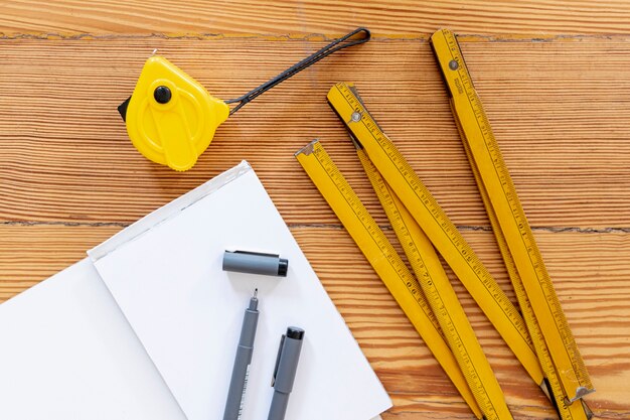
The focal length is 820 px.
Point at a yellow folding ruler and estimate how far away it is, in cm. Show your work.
Pixel: (515, 236)
Opposite edges: (440, 30), (582, 417)
Apparent size = sqrt((582 - 440)^2 + (417 - 30)^2) = 412 px
Actual size: about 24.1 cm
Depth = focal length * actual size / apparent size = 820 * 24.1 / 412 = 48.0 cm
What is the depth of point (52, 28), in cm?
48.6
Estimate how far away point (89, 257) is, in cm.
47.7
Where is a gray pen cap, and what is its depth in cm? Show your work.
Pixel: (288, 360)
Opposite edges: (280, 392), (295, 326)
Apparent size = sqrt((295 - 280)^2 + (392 - 326)^2) = 68 px
Actual size: about 3.8 cm
Depth = focal length * actual size / apparent size = 820 * 3.8 / 68 = 45.8 cm
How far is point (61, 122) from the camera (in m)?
0.49
